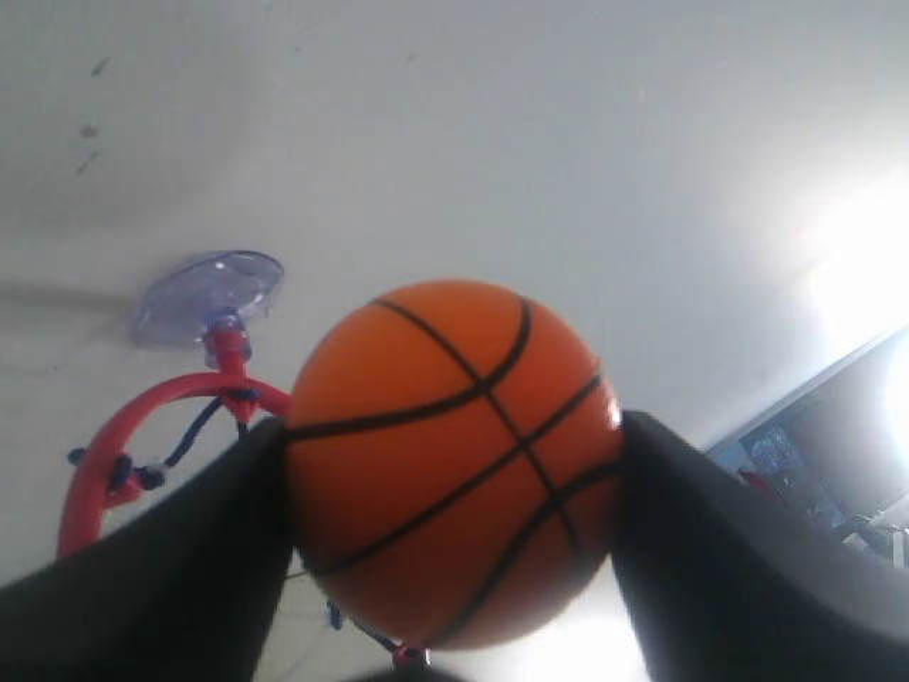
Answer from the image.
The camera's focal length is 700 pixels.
**Robot, how far up or down in your own frame do you need to shift to line up with the ball at (452, 458)? Round it. Write numbers in words.**
one inch up

